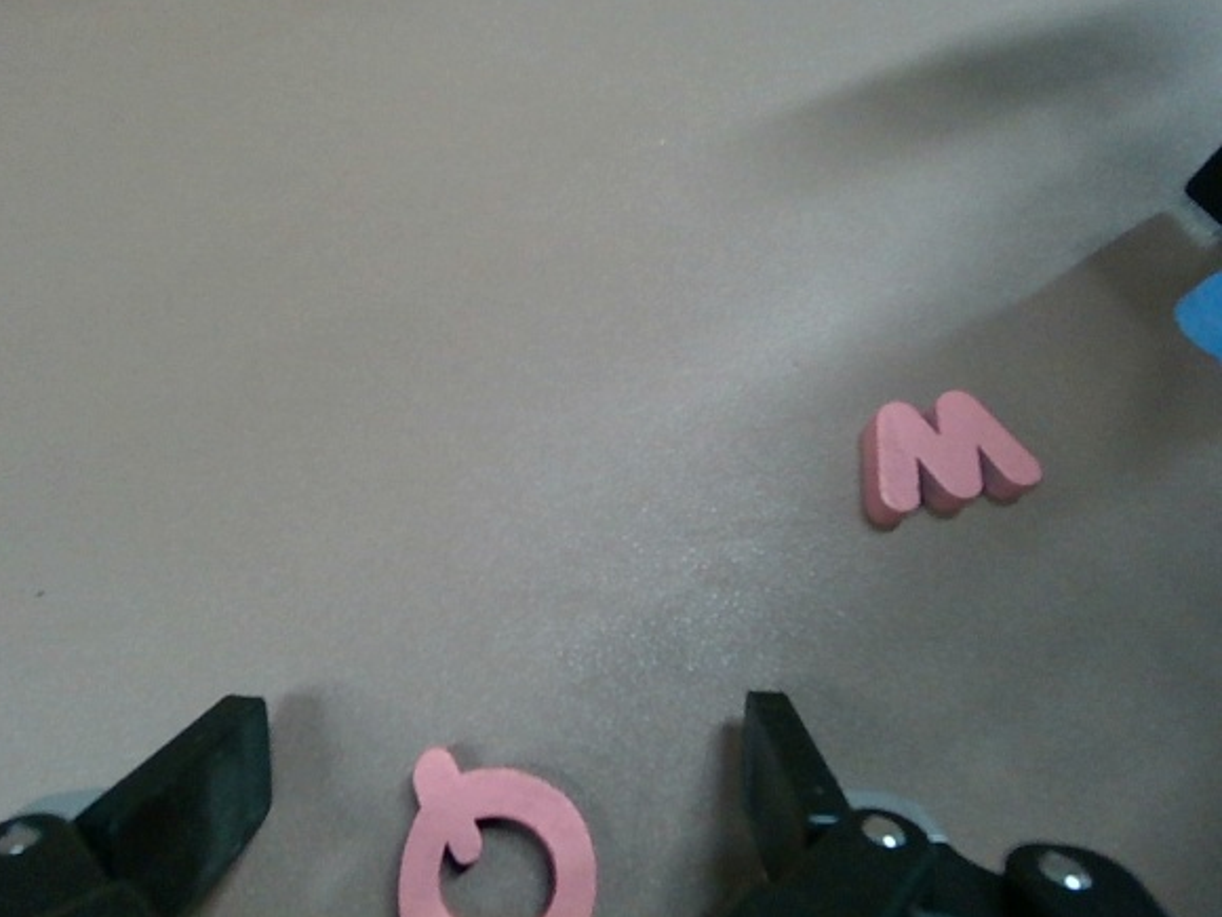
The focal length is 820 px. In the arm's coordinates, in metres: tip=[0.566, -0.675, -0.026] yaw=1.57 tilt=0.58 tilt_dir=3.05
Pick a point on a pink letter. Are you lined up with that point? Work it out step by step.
Pink letter: at (915, 462)
Where the gripper would land: (503, 733)
Gap right in the image ≈ 0.085 m
Gap up in the image ≈ 0.049 m
Image right, in the arm's axes = (cos(yaw), sin(yaw)) = (cos(1.57), sin(1.57)) = (0.001, 1.000)
Image up, in the arm's axes = (-sin(yaw), cos(yaw)) = (-1.000, 0.001)
Move = gap right × image right + gap up × image up = 0.085 × (0.001, 1.000) + 0.049 × (-1.000, 0.001) = (-0.049, 0.085) m
Goal = tip + move = (0.566, -0.675) + (-0.049, 0.085) = (0.517, -0.590) m
Length of the move = √((-0.049)² + 0.085²) = 0.098 m
Lined up (within 0.02 m)? 0.098 ≥ 0.02, so no
